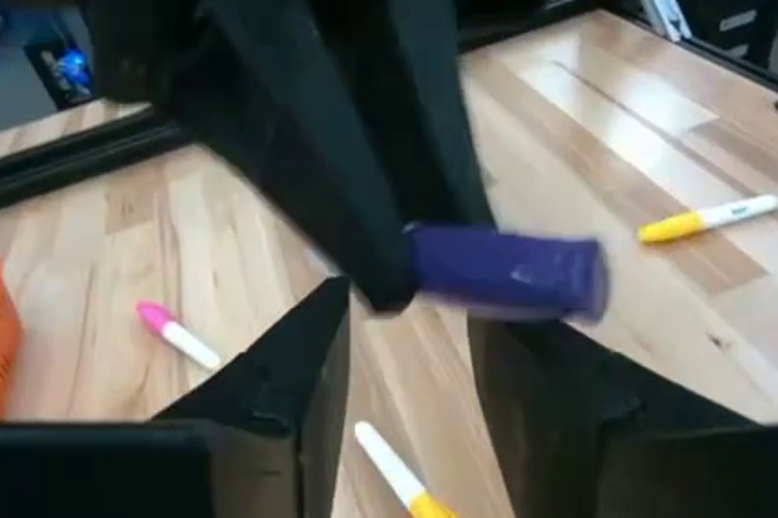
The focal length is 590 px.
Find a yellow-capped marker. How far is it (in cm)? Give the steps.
Pixel: (676, 227)
Edge pixels: (640, 237), (777, 198)
Size in pixels = √((777 − 640)² + (237 − 198)²) = 142 px
Real size ≈ 9.0 cm
Depth = focal length × real size ÷ size in pixels = 590 × 9.0 ÷ 142 = 37.4 cm
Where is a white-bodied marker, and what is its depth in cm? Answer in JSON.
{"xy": [155, 314], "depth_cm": 39.0}
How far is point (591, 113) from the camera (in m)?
0.48
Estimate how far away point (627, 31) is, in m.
0.58
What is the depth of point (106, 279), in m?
0.45
